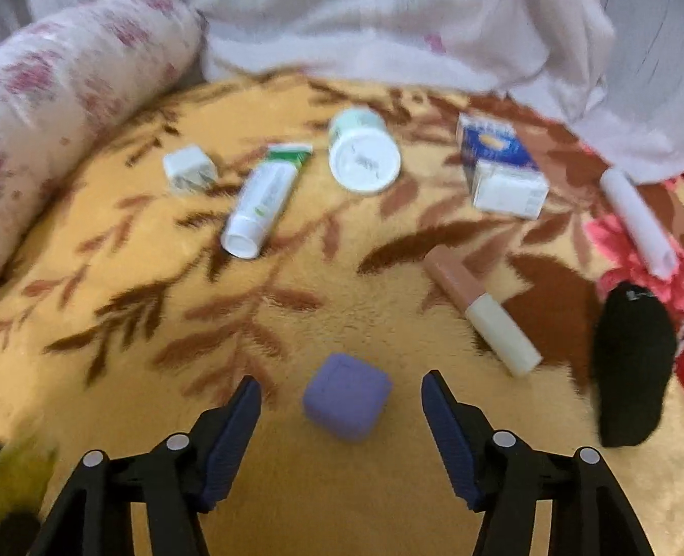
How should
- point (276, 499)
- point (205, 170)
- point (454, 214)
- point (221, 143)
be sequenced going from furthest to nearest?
1. point (221, 143)
2. point (205, 170)
3. point (454, 214)
4. point (276, 499)

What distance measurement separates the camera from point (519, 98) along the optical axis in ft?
1.047

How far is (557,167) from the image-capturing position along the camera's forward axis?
24.8cm

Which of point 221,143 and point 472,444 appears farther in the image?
point 221,143

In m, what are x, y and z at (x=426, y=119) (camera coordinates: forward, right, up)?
(0.294, 0.089, 0.170)

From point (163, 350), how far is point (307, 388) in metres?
0.084

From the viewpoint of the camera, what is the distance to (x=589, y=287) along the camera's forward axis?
161 millimetres

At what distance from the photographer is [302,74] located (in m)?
0.386

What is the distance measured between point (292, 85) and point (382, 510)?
1.479 ft

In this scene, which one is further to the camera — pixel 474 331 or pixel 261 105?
pixel 261 105

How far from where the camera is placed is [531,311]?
6.12 inches

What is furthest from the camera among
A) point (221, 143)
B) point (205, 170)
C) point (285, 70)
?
point (285, 70)

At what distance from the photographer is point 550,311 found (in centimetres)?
15.4

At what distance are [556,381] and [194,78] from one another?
2.243ft

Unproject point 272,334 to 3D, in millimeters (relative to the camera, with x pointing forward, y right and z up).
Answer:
(155, -36, -29)

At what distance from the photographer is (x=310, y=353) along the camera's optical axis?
148 millimetres

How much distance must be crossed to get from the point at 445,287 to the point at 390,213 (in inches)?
2.56

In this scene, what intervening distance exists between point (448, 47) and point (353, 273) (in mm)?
364

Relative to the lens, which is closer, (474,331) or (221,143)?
(474,331)

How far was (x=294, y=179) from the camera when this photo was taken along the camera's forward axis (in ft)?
0.704

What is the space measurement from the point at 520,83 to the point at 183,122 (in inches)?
17.82

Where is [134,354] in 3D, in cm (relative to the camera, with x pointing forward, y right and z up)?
(14.1, -11.5, -4.0)

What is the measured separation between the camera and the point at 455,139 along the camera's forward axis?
0.886ft
